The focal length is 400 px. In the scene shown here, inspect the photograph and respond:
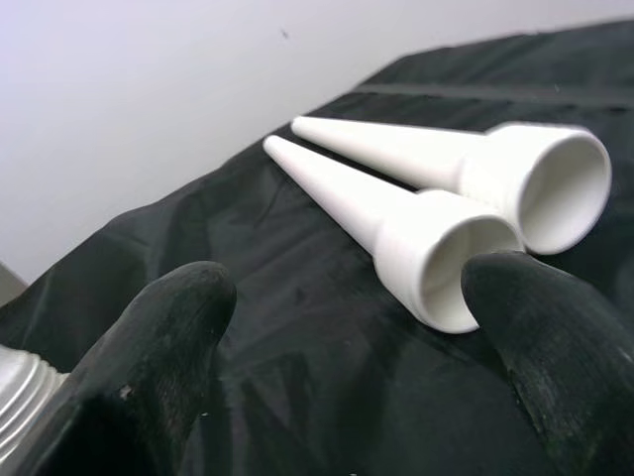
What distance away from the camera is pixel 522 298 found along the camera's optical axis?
0.079 m

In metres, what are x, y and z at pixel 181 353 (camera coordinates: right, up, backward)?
(-0.023, -0.021, -0.069)

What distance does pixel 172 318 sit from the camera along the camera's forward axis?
70mm

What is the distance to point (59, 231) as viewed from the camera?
1.768 feet

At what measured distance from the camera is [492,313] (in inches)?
3.49

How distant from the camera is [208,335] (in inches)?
3.08

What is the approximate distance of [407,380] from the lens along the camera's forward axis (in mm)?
157

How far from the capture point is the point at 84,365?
0.062 m

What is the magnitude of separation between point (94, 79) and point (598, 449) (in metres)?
0.610

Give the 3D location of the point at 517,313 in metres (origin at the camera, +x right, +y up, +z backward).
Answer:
(0.040, -0.016, -0.079)

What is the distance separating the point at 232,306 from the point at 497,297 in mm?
60

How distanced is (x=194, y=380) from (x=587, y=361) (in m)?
0.066

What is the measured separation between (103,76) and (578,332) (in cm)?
59.8

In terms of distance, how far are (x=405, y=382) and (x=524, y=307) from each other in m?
0.090

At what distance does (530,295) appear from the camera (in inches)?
3.05

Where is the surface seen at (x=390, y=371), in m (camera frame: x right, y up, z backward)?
(0.030, -0.056, -0.163)

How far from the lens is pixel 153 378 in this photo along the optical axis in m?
0.063

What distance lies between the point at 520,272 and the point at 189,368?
0.223ft
